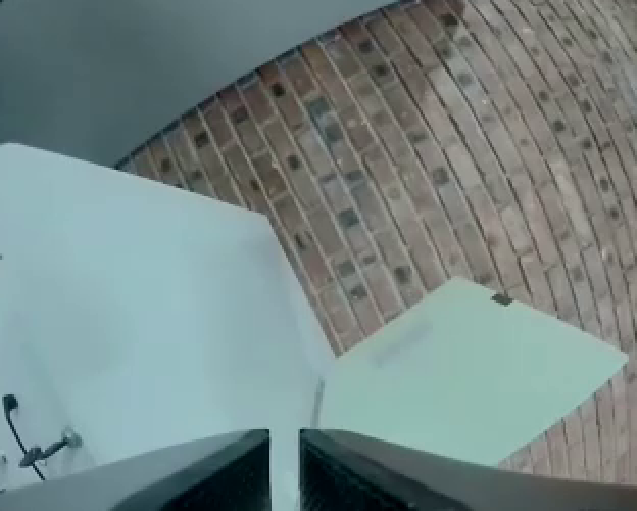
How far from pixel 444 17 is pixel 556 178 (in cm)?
49.1

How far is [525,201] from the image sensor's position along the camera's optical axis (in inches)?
26.46

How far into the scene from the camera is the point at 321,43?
696 millimetres

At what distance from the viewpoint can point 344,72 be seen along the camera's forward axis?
2.284 ft

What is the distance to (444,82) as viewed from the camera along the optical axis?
2.221 ft

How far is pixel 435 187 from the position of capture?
27.22 inches

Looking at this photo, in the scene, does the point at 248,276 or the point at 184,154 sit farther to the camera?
the point at 184,154

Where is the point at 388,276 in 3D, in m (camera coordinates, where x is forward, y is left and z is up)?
(0.711, -0.164, -0.049)

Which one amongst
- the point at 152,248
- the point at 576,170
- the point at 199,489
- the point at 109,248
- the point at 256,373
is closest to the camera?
the point at 199,489

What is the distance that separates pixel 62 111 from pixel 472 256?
91.1 cm

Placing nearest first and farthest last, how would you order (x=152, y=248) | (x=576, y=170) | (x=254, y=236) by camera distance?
(x=152, y=248)
(x=254, y=236)
(x=576, y=170)

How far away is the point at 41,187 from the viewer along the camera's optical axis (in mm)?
155

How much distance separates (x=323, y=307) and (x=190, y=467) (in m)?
0.662

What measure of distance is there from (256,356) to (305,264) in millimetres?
394

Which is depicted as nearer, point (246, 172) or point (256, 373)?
point (256, 373)

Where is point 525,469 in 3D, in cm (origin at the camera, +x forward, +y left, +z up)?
(69.8, -62.0, -61.1)

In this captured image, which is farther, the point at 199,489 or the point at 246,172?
the point at 246,172

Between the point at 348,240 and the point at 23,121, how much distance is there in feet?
2.318

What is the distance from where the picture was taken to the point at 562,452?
68.5cm

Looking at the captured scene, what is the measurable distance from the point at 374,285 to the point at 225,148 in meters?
0.492

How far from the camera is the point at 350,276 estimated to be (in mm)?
718

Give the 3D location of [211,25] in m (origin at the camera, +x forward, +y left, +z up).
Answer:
(0.464, 0.183, 0.413)

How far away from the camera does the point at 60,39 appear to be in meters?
0.314
